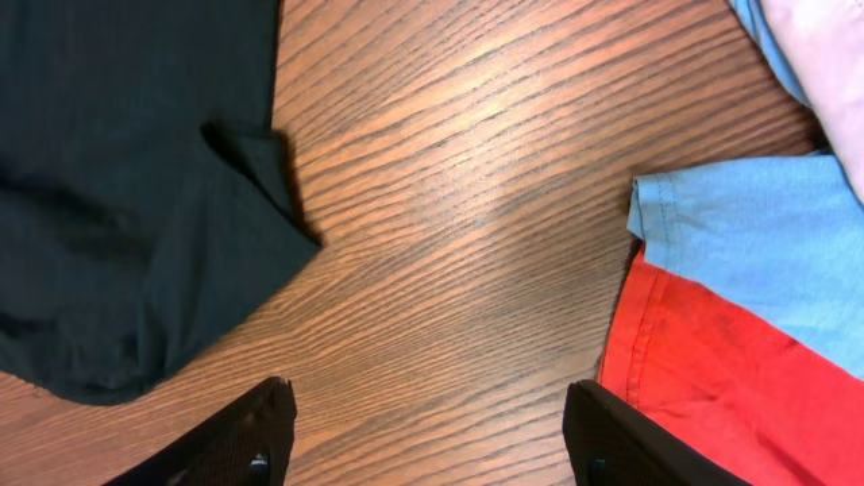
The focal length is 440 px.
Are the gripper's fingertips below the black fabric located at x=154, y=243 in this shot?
Yes.

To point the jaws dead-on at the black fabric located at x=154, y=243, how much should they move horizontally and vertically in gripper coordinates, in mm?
The gripper should go 183 millimetres left and 51 millimetres down.

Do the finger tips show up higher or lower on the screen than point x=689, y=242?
In the picture, the finger tips appear lower than point x=689, y=242.

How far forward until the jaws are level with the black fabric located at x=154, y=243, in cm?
Around 19.0 centimetres to go.

